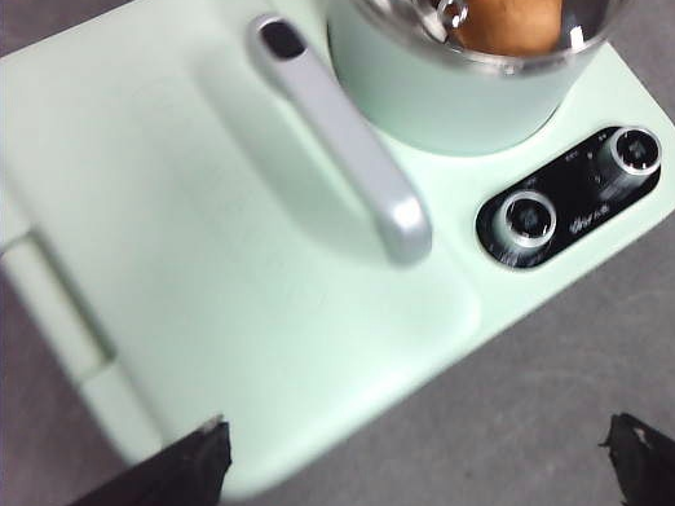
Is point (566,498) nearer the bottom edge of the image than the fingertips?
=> Yes
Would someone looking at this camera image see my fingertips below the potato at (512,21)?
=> Yes
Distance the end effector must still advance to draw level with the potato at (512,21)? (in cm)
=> 21.6 cm
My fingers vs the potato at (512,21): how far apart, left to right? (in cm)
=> Right 4.4 cm
